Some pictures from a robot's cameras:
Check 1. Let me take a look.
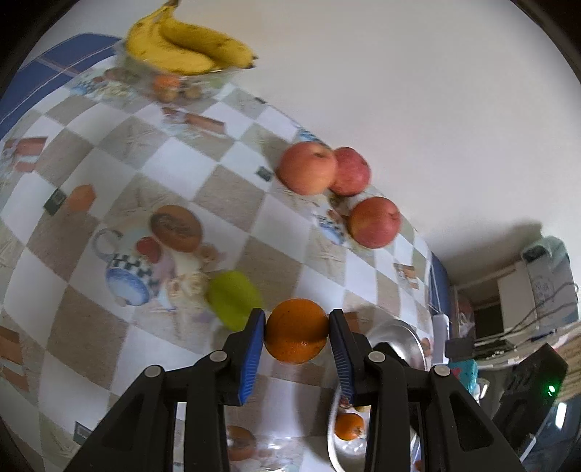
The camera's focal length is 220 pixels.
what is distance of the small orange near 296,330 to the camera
4.2 inches
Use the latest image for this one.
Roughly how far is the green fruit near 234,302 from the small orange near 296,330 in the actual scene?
2.9 inches
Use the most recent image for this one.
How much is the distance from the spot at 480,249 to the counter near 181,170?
27.6 inches
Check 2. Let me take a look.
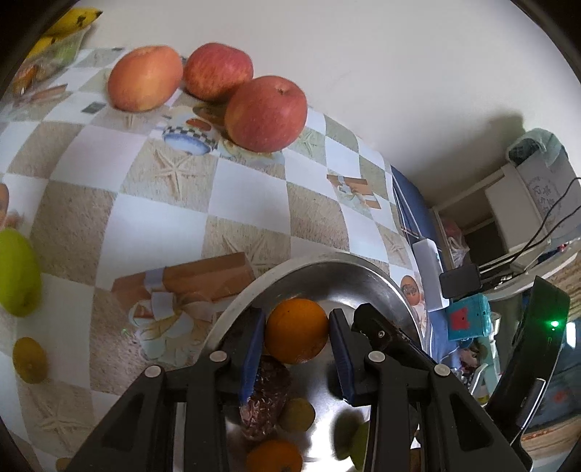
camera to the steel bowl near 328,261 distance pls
5.9 inches
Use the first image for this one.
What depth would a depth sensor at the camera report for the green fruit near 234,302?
6.4 inches
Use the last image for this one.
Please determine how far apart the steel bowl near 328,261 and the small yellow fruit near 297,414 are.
4.1 inches
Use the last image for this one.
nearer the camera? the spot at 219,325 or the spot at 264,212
The spot at 219,325
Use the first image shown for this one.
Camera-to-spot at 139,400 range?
1.9 inches
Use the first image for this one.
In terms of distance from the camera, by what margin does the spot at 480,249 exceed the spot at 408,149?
5.5 inches
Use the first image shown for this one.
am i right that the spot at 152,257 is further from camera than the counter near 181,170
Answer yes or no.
No
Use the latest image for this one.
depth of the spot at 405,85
9.7 inches
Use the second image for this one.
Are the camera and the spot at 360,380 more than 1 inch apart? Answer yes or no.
Yes
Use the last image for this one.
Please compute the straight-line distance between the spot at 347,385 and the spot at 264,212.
5.3 inches
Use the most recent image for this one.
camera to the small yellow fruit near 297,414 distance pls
4.4 inches
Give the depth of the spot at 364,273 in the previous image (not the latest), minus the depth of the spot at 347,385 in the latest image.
9.2 inches
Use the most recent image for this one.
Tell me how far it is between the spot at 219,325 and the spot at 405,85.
15.8 inches
